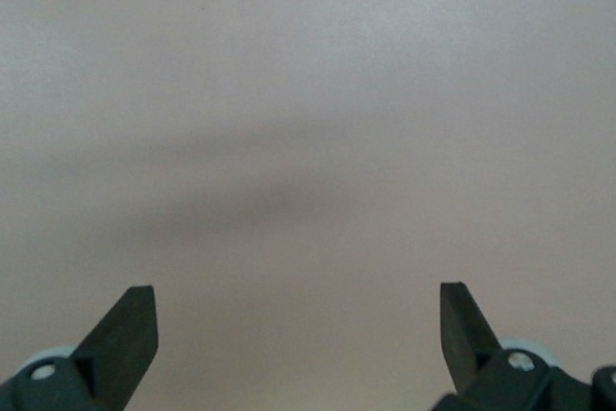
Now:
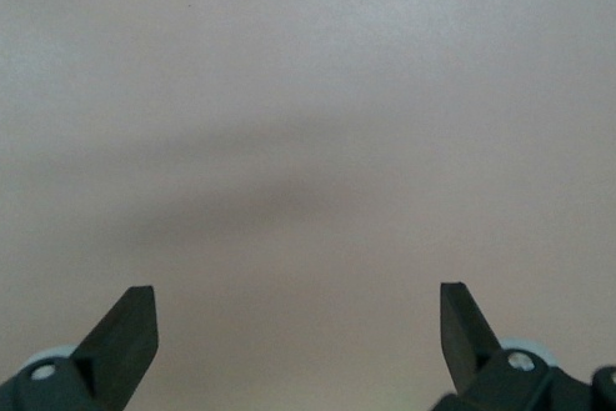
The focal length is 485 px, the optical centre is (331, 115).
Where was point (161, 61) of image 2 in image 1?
[173, 64]
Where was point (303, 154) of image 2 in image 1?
[313, 158]
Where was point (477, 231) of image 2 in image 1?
[487, 237]
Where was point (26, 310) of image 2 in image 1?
[34, 311]
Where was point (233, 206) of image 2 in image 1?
[242, 210]
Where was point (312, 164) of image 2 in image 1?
[323, 168]
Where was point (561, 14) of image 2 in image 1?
[574, 21]
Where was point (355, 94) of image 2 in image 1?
[367, 99]
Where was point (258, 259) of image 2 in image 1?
[267, 262]
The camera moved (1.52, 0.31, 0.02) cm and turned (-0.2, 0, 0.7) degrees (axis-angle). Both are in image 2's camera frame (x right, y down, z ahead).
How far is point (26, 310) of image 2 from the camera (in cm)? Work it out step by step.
In image 1: (34, 311)
Lens distortion: small
Without the rotation = (34, 311) rotated by (0.2, 0, -0.7) degrees = (37, 313)
Shift in x = 37 - 26 = 11 px
Pixels from centre = 37 - 331 = -294 px
Depth = (focal length * move right - pixels from centre * move ahead) / shift = (485 * 1.52 - (-294) * 0.02) / 11 = (737.2 - (-5.88)) / 11 = 743.08 / 11 = 67.6 cm
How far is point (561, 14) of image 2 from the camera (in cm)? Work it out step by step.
In image 1: (574, 21)
Lens distortion: small
Without the rotation = (574, 21) rotated by (0.2, 0, -0.7) degrees = (573, 16)
Shift in x = 573 - 561 = 12 px
Pixels from centre = 573 - 331 = 242 px
Depth = (focal length * move right - pixels from centre * move ahead) / shift = (485 * 1.52 - 242 * 0.02) / 12 = (737.2 - 4.84) / 12 = 732.36 / 12 = 61.0 cm
